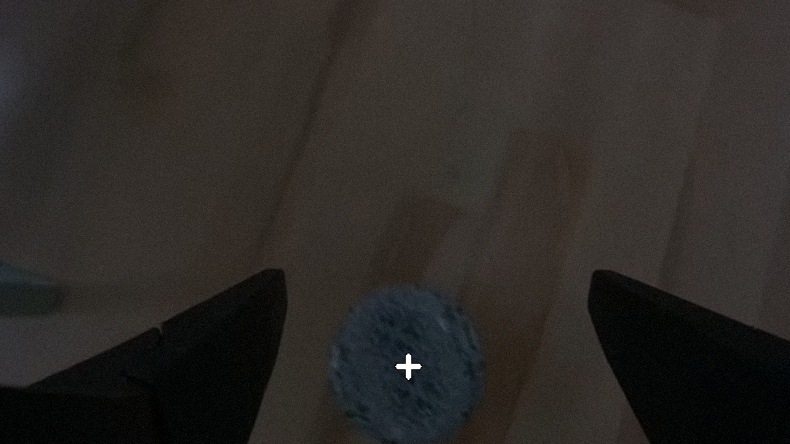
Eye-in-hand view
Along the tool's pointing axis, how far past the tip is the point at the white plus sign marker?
2.1 inches
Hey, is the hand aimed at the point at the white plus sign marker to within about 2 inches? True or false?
false
